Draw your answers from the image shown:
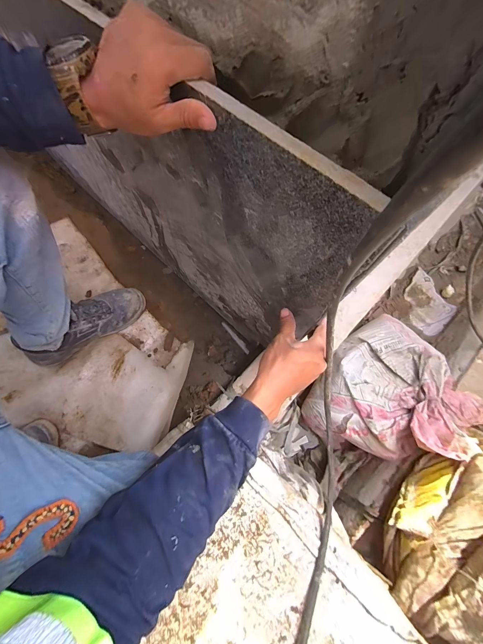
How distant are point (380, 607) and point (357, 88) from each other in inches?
25.51

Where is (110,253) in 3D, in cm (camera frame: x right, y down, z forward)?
(-40.8, -22.0, 80.1)

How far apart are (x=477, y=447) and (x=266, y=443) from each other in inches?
17.13

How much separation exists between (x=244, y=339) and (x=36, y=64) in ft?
2.164

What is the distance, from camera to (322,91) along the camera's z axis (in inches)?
8.10

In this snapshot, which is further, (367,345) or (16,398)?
(367,345)

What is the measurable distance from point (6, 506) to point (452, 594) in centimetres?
62.1

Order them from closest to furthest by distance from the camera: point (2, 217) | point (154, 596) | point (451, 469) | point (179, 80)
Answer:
1. point (179, 80)
2. point (154, 596)
3. point (2, 217)
4. point (451, 469)

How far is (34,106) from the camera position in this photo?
0.737 ft

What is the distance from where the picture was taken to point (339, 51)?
0.184m

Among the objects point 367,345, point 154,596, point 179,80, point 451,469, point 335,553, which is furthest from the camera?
point 367,345

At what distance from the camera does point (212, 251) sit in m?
0.461

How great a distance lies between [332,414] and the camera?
653 millimetres

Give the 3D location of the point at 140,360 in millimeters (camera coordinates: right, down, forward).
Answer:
(-249, 91, 652)

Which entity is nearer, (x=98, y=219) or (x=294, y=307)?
(x=294, y=307)

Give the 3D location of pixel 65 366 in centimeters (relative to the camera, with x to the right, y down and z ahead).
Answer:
(-42.4, 10.1, 63.6)

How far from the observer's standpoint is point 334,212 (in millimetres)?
208

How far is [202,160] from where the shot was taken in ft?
0.933

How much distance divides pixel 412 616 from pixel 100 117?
82.6 centimetres

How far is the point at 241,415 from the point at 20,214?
15.05 inches

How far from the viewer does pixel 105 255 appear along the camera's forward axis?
2.613 feet

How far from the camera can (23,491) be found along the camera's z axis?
0.938 ft

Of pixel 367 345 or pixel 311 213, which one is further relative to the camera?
pixel 367 345
